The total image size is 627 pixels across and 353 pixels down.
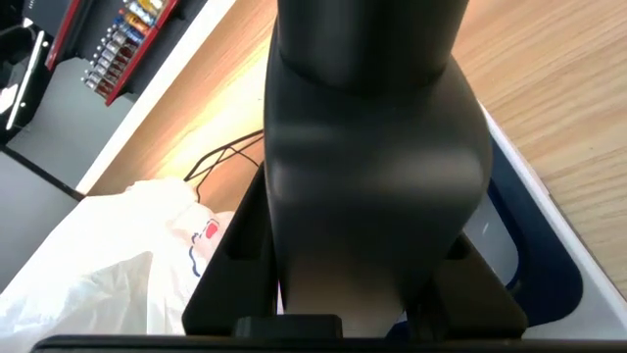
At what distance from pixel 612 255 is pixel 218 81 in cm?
47.2

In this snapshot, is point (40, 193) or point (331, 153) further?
point (40, 193)

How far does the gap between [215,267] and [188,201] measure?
193mm

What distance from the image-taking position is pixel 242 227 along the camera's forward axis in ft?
0.293

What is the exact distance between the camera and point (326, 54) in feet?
0.168

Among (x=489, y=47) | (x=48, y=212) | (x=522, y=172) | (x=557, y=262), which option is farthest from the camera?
(x=48, y=212)

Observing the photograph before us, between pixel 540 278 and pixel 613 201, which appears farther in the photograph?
pixel 613 201

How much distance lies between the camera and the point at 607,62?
18.4cm

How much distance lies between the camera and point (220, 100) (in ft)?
1.657

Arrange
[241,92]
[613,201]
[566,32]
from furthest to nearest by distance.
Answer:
[241,92]
[566,32]
[613,201]

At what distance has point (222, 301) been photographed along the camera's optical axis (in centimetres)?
7.0

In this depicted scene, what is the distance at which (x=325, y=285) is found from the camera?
0.077 m

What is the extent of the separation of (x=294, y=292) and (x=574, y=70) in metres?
0.223

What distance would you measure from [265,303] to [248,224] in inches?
1.04

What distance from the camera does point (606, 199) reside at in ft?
0.486

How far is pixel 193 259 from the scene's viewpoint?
196 millimetres

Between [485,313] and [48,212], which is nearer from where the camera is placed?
[485,313]

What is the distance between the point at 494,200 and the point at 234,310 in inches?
3.95

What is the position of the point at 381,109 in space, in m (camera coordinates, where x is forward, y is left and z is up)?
(0.054, -0.011, 0.011)

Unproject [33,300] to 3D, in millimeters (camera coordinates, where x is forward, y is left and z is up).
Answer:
(286, 252, -115)

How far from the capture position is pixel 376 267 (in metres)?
0.069

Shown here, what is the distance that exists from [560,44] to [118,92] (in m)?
2.844

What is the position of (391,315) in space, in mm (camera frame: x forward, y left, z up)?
(90, -22, -40)
